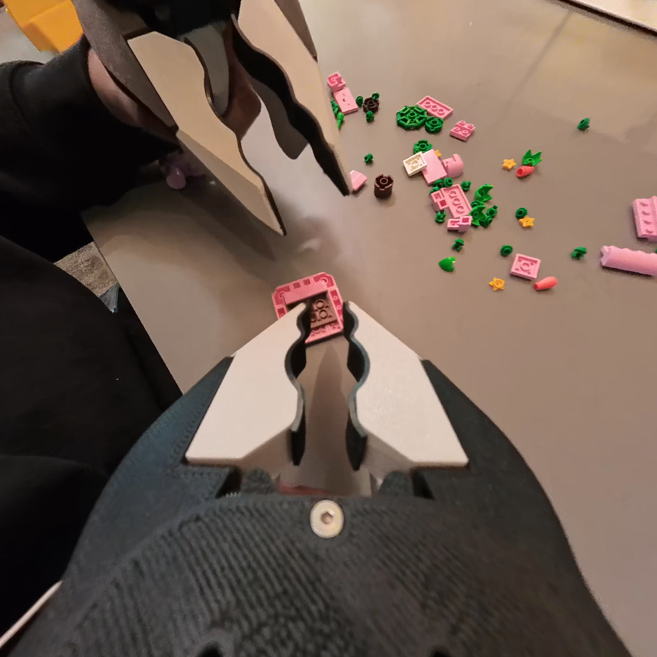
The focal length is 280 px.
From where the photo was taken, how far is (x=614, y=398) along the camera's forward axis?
168mm

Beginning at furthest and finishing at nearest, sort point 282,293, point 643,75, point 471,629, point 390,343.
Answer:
point 643,75 → point 282,293 → point 390,343 → point 471,629

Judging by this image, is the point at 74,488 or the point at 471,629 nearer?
the point at 471,629

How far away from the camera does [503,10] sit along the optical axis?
30.5 cm

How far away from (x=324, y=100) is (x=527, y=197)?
0.180 m

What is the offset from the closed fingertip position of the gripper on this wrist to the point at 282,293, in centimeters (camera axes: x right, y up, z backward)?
(-3.4, 1.2, -5.3)

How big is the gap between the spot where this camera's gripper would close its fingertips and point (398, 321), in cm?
6.9

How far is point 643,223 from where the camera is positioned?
0.197m

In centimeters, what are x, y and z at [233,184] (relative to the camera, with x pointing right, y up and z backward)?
(-4.7, 7.2, -13.8)

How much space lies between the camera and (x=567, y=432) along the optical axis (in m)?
0.164

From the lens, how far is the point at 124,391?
18.5cm

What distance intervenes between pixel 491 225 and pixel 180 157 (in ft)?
0.905

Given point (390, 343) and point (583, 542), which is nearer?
point (390, 343)

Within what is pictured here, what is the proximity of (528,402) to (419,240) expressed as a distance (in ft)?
0.448

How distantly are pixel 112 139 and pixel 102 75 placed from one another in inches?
2.09

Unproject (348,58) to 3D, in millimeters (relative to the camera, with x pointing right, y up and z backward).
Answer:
(23, 298, -305)

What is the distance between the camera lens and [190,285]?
22.7cm

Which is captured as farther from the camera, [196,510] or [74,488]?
[74,488]

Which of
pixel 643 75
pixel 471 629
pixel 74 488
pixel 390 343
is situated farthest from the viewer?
pixel 643 75

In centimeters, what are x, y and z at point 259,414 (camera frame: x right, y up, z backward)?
(-1.8, -2.3, -7.4)

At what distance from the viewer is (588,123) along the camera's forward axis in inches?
9.22

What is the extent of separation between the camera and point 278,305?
202 millimetres

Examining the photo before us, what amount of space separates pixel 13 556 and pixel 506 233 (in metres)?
0.325

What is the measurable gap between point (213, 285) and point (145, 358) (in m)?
0.076

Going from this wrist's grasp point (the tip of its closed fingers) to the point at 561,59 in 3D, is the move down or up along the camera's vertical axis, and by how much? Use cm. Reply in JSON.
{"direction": "up", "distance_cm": 24.9}

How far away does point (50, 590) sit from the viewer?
11.4 cm

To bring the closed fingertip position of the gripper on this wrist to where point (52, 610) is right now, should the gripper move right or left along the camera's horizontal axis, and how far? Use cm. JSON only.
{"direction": "left", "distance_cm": 4.3}
